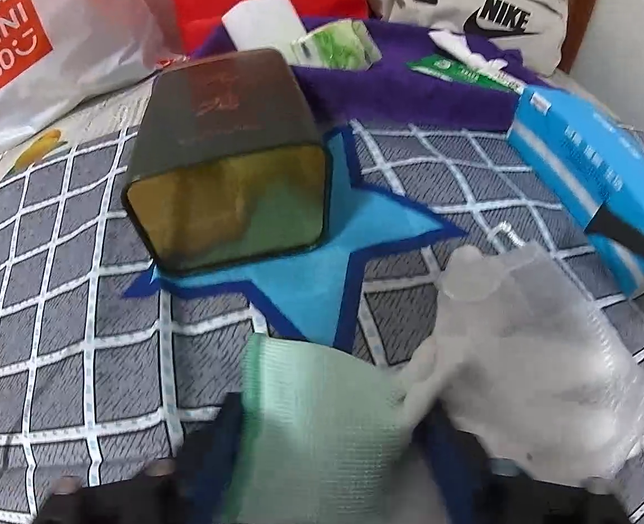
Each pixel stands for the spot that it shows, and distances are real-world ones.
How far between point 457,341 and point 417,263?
0.168ft

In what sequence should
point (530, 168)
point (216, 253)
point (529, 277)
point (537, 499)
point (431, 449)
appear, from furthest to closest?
point (530, 168), point (216, 253), point (529, 277), point (431, 449), point (537, 499)

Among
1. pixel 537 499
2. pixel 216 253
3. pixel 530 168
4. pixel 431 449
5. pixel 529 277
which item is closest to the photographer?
pixel 537 499

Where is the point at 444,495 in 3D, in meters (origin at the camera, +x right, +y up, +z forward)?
(0.034, -0.062, 0.073)

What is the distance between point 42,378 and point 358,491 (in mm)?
150

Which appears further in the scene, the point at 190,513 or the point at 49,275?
the point at 49,275

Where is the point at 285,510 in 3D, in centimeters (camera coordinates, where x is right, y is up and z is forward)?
(-1.2, -7.5, 8.5)

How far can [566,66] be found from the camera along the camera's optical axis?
534mm

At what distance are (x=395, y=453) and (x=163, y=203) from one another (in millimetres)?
119

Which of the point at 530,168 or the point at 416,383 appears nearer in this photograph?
the point at 416,383

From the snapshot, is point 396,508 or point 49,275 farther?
point 49,275

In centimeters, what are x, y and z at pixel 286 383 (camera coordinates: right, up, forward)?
(-1.2, -3.9, 10.6)

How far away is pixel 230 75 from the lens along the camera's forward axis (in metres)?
0.153

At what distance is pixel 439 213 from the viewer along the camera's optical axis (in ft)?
0.588

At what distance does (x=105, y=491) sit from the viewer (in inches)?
2.20

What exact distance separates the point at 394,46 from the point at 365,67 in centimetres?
13.2

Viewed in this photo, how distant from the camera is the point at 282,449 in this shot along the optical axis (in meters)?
0.092

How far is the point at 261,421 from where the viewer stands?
0.098 metres

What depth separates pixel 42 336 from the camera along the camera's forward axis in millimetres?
130

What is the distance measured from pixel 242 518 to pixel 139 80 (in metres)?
0.418

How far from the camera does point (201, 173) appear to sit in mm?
114

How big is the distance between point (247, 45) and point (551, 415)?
0.964 feet

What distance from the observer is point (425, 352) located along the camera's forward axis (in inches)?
4.71
